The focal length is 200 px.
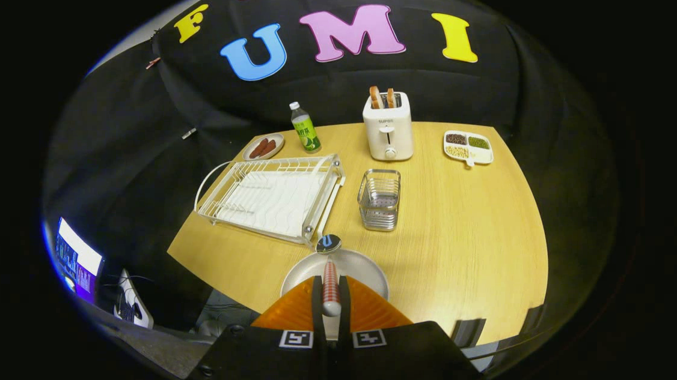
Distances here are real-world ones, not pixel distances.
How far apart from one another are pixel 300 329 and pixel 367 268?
26.7 cm

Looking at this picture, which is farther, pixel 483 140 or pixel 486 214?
pixel 483 140

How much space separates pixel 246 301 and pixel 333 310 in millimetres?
351

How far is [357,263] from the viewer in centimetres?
32.5

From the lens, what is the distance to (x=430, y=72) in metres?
0.568

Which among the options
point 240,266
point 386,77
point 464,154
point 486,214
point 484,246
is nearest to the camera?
point 484,246

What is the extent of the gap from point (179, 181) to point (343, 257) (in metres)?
1.072

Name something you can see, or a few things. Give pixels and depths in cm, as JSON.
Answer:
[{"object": "rack", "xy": [270, 199], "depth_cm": 53.6}, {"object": "table", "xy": [460, 229], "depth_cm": 32.6}, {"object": "plate", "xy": [363, 271], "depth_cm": 31.2}]

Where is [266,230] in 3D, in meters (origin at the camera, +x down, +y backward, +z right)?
(0.095, -0.383, -0.149)

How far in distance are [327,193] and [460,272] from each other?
13.75 inches

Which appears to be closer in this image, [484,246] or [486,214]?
[484,246]

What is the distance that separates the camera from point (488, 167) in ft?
1.369

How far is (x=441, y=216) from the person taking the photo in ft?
1.182

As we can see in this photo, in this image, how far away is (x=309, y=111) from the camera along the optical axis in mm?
817

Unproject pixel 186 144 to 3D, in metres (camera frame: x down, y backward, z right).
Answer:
(-0.319, -0.855, -0.870)

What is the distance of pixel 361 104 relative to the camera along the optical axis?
749 millimetres

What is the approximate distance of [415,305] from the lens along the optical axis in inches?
9.65

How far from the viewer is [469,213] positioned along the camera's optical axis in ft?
1.128
